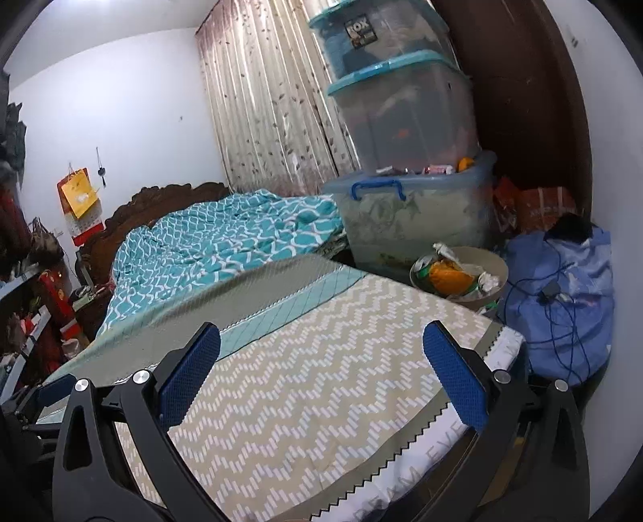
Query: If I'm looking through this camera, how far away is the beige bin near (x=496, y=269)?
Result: 429 millimetres
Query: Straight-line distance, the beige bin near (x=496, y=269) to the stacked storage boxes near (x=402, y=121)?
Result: 422 millimetres
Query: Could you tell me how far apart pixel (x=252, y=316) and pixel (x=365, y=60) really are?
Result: 768 millimetres
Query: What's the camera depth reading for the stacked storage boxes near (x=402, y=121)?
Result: 535 millimetres
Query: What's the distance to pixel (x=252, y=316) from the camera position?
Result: 479 millimetres
